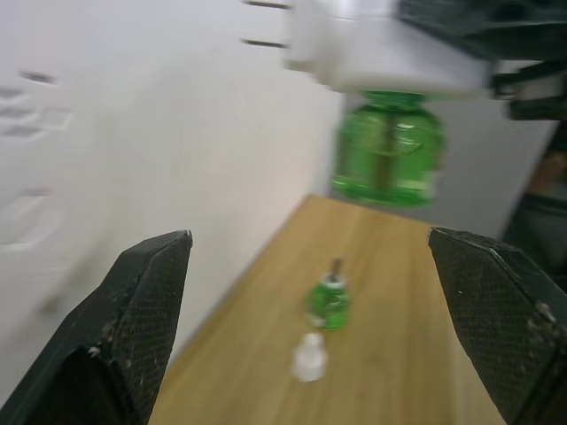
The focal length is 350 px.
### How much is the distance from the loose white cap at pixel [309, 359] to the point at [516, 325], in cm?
I get 25.4 cm.

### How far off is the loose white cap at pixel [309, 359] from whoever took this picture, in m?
I'd say 0.295 m.

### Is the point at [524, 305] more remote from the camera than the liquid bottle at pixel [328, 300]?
nope

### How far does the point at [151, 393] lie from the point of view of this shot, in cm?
Looks like 7.0 cm.

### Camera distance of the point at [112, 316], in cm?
About 6.1 cm.

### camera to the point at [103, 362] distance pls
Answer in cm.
Maybe 5.7 cm.

